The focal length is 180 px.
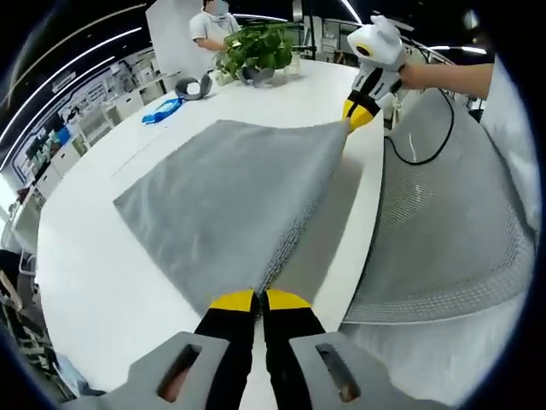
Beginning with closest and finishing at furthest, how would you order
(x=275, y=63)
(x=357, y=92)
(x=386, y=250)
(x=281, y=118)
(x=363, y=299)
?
(x=363, y=299) → (x=386, y=250) → (x=357, y=92) → (x=281, y=118) → (x=275, y=63)

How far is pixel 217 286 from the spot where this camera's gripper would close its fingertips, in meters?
0.08

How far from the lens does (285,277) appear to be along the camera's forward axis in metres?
0.19

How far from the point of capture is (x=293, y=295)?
0.09 metres

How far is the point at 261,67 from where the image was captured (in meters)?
0.61

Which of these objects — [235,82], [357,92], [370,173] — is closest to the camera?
[357,92]

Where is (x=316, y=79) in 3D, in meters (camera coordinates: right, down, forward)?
(0.250, -0.628, 0.697)

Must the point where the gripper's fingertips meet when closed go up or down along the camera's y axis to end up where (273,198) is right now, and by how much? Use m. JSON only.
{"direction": "up", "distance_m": 0.063}

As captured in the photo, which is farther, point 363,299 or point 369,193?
point 369,193

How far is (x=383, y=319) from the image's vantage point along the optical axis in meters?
0.12

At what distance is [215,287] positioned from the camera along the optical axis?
0.18 meters

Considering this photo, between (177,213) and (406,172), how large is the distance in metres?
0.41

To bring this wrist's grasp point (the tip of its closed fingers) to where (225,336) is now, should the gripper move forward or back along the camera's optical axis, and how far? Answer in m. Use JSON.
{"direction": "back", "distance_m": 0.064}

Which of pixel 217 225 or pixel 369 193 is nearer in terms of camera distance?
pixel 217 225

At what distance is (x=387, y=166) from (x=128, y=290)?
50.2 centimetres

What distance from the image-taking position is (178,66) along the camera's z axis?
2.23 m

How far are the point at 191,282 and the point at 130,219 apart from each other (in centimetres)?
18.7

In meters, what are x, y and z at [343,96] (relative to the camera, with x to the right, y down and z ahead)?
(0.291, -0.421, 0.538)

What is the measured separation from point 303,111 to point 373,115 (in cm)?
27.0

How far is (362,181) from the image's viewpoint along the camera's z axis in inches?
10.71

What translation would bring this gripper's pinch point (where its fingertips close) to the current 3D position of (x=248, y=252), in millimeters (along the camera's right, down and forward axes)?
(-17, -2, 72)

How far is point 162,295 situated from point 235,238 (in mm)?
124

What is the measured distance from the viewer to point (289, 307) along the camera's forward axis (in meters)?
0.08

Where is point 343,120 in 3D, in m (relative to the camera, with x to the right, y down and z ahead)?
(0.124, -0.141, 0.245)

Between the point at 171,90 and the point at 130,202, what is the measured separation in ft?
12.55

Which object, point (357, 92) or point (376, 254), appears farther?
point (357, 92)

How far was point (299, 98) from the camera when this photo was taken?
0.51 metres
